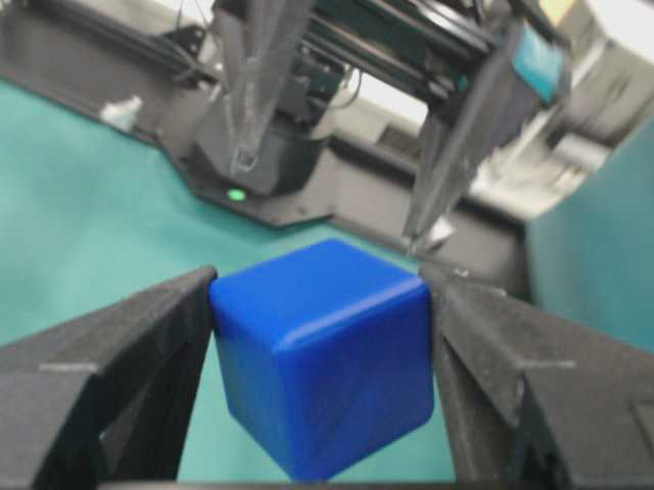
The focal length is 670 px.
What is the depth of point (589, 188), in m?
0.71
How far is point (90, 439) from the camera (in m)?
0.09
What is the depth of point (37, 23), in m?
0.66
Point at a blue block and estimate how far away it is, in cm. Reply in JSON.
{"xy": [325, 352], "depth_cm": 13.4}
